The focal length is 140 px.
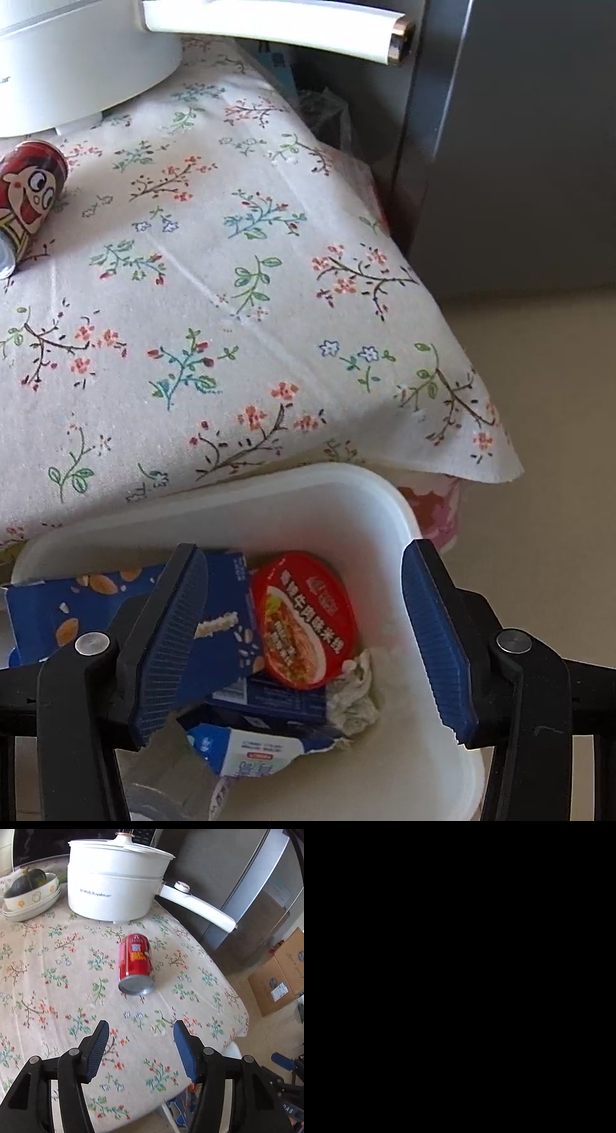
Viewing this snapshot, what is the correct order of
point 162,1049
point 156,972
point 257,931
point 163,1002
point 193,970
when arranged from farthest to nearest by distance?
1. point 257,931
2. point 193,970
3. point 156,972
4. point 163,1002
5. point 162,1049

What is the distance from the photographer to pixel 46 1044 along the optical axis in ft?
0.429

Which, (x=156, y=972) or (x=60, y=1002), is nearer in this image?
(x=60, y=1002)

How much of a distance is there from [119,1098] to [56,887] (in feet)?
1.417

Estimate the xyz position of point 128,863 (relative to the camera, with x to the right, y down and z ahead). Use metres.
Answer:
(-0.033, -0.193, 0.174)

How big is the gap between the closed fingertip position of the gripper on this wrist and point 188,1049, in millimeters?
59

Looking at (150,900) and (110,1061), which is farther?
(150,900)

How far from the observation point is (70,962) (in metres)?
0.207

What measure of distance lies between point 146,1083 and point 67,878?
1.519ft

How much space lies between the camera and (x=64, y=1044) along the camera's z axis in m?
0.141

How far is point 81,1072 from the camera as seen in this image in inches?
2.26

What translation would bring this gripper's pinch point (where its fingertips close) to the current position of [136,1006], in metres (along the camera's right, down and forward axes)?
(-0.013, -0.003, 0.076)

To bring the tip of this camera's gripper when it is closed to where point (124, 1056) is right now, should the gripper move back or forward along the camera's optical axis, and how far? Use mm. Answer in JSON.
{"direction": "forward", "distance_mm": 31}

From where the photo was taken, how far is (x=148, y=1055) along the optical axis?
0.558ft

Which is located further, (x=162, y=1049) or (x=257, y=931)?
(x=257, y=931)

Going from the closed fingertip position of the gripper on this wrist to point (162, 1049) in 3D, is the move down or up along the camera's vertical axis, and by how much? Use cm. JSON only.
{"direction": "down", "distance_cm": 5.4}

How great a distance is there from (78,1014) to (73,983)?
0.049 metres

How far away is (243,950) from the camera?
567 millimetres

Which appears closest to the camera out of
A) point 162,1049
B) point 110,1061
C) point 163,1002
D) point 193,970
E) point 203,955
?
point 110,1061

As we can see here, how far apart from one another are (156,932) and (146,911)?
59mm

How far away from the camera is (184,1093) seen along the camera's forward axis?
0.510 ft

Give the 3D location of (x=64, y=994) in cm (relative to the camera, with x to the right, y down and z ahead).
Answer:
(-12.3, 1.8, 17.6)

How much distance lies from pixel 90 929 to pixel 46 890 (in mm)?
154

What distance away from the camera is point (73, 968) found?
0.203 m

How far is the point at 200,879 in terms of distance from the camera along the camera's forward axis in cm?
40.2

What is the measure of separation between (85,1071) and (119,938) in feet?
0.826

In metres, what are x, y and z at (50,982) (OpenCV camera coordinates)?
(-0.151, 0.000, 0.176)
